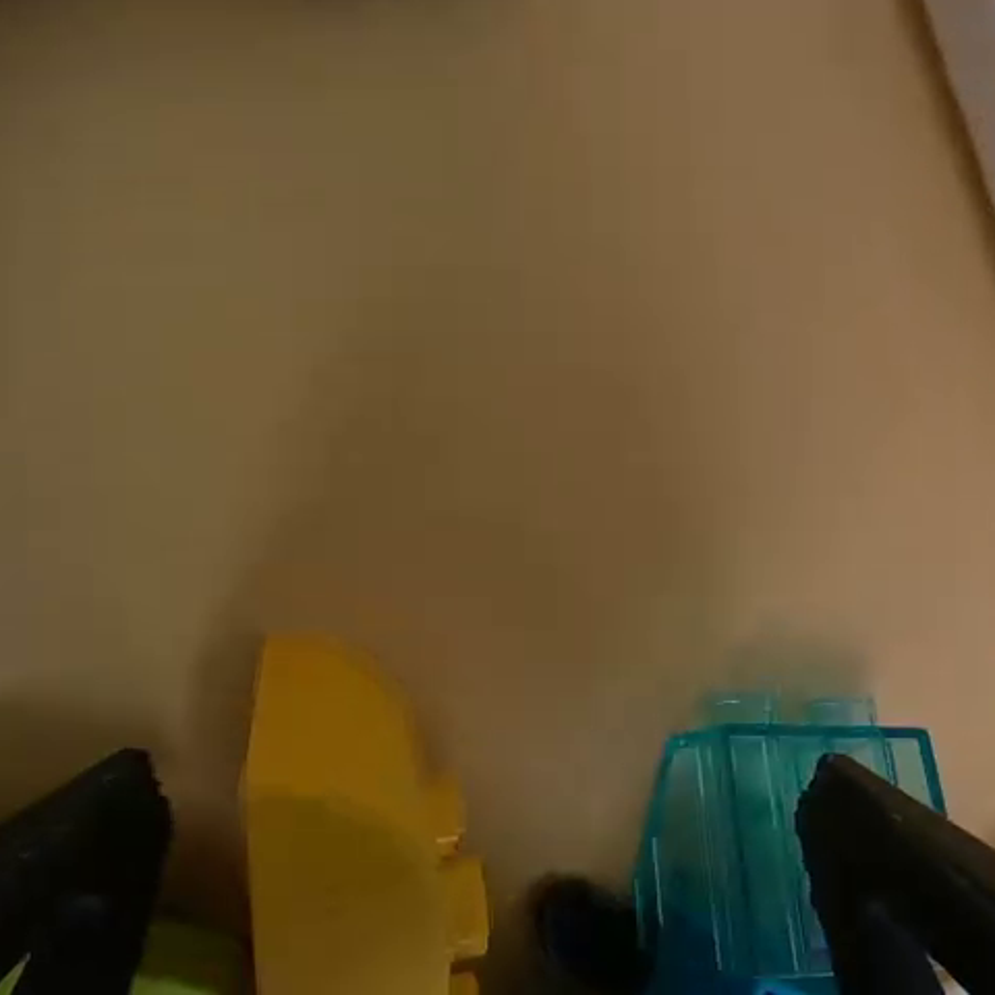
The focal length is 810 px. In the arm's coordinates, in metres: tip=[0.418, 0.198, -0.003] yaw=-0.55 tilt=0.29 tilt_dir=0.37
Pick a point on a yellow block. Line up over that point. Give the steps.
Yellow block: pixel (338, 840)
Spot straight below the gripper: (457, 729)
Gap right in the picture ≈ -0.017 m
Gap up in the picture ≈ 0.007 m (measured parallel to the ground, though from here the point appears below the landing spot)
Picture right, in the arm's axes = (cos(yaw), sin(yaw)) = (cos(-0.55), sin(-0.55)) = (0.853, -0.523)
Picture up, in the arm's axes = (-sin(yaw), cos(yaw)) = (0.523, 0.853)
Move = gap right × picture right + gap up × picture up = -0.017 × (0.853, -0.523) + 0.007 × (0.523, 0.853) = (-0.011, 0.015) m
Goal = tip + move = (0.418, 0.198) + (-0.011, 0.015) = (0.407, 0.213) m
Length of the move = √((-0.011)² + 0.015²) = 0.019 m
Lined up to begin with (within 0.02 m)? 0.019 < 0.02, so yes
